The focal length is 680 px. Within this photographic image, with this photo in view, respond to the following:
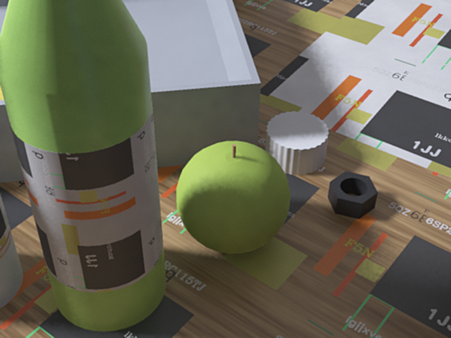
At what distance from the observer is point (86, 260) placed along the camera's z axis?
394 mm

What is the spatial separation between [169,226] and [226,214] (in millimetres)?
81

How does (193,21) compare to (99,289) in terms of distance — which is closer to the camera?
(99,289)

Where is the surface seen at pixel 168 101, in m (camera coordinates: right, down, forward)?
(-0.044, -0.051, 0.518)

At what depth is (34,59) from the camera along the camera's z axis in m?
0.313

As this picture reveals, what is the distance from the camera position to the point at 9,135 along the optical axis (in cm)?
51.6

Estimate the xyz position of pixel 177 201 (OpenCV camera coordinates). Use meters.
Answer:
(-0.033, 0.023, 0.469)

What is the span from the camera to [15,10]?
31.2cm

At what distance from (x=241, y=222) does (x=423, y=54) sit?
34.9 cm

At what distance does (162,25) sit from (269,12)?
12.2 centimetres

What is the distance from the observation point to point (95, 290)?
1.349 feet

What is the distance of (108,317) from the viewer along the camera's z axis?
43.0 cm

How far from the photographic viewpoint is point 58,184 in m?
0.356

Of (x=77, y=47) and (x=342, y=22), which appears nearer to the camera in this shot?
(x=77, y=47)

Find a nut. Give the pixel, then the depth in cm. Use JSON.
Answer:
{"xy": [352, 187], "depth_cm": 53.3}

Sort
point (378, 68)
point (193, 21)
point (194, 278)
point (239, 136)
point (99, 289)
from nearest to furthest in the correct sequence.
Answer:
point (99, 289) → point (194, 278) → point (239, 136) → point (378, 68) → point (193, 21)

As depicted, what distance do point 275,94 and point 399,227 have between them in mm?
191

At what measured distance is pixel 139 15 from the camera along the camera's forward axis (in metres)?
0.744
